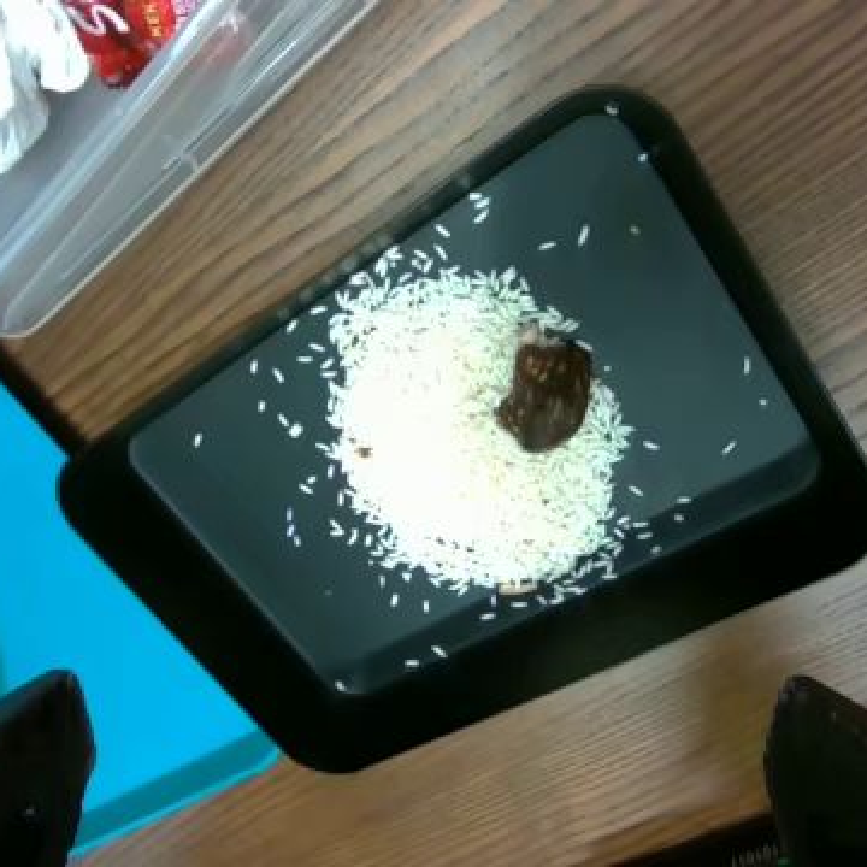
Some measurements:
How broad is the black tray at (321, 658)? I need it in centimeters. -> around 19.5 cm
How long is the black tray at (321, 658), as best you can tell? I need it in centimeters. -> around 27.5 cm
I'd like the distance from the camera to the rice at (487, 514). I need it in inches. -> around 13.0 in
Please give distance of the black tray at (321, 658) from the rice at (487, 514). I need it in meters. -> around 0.121 m
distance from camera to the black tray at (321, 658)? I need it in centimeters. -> around 38.2 cm
